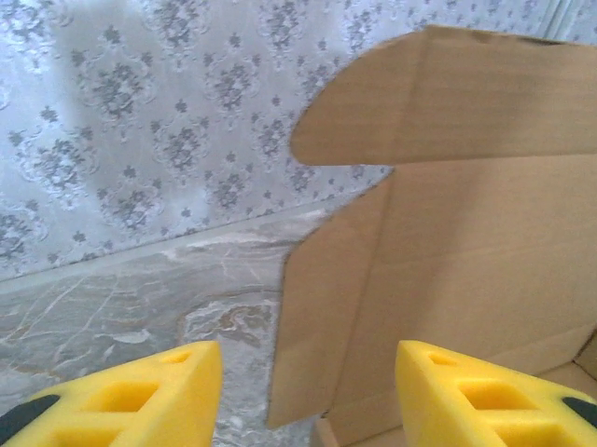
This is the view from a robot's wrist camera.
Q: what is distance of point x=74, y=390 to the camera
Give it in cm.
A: 6.6 centimetres
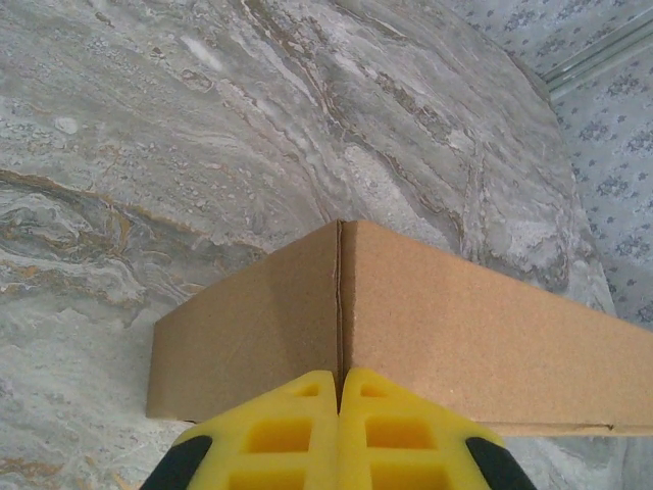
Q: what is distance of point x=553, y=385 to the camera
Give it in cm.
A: 14.3 centimetres
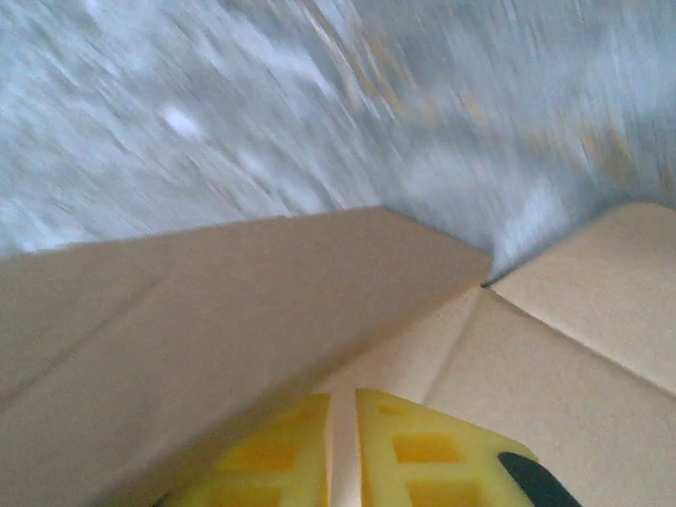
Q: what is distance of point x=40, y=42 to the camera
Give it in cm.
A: 29.3 centimetres
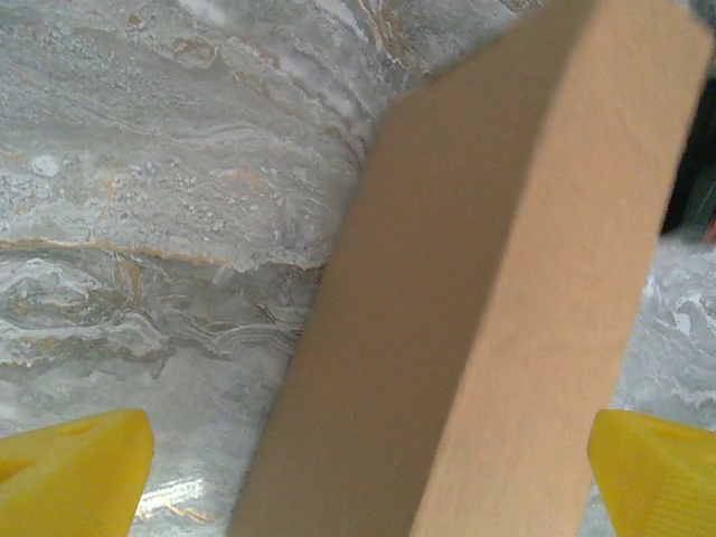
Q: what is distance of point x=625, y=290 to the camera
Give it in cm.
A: 14.2 centimetres
